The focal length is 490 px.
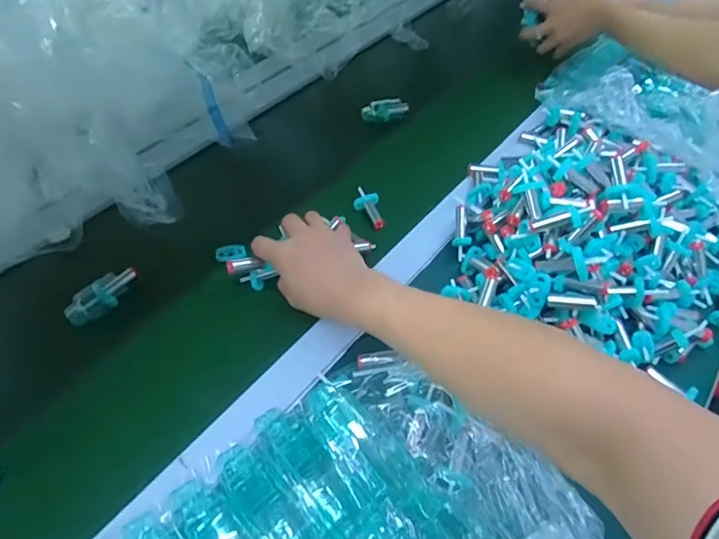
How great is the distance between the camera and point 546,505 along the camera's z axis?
1.210 feet

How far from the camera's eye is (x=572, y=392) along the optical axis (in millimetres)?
274

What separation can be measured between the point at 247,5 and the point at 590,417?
79.7cm

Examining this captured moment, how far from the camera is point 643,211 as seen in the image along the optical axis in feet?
1.550

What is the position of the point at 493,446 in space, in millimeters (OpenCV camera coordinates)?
(109, 143, 391)

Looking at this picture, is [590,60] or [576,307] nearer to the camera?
[576,307]

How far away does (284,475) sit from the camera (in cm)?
37.9

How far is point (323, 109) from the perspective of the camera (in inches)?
34.88

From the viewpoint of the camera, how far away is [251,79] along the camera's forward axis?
695 millimetres

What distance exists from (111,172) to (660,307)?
0.592m

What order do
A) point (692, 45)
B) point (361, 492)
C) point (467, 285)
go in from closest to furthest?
point (361, 492) < point (467, 285) < point (692, 45)

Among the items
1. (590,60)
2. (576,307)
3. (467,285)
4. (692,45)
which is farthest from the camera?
(590,60)

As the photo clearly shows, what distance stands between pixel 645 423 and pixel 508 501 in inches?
6.45

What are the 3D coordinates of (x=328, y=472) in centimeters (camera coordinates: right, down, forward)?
(-2.4, 16.1, 38.6)

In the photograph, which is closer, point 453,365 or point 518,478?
point 453,365

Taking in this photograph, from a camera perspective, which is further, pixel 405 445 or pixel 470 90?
pixel 470 90

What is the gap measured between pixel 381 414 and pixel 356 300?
3.83 inches

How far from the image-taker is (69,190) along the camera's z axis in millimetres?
546

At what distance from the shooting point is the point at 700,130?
57.2 centimetres

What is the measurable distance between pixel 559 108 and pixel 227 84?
1.489 ft

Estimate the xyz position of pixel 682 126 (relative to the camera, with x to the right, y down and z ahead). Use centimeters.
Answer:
(39.6, -17.5, 58.8)

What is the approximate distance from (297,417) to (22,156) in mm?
404

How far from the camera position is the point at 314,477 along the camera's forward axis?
382 millimetres
